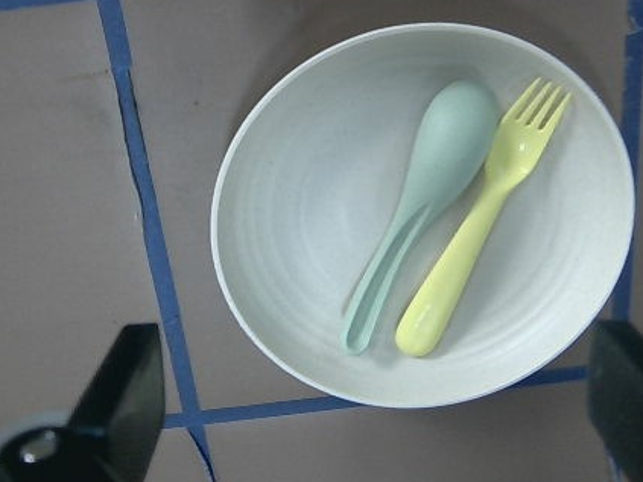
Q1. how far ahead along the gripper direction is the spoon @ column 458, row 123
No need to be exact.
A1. 17 centimeters

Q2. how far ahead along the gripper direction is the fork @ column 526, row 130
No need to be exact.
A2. 18 centimeters

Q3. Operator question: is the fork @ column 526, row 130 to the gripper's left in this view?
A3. No

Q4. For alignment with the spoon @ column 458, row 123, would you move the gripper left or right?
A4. Right

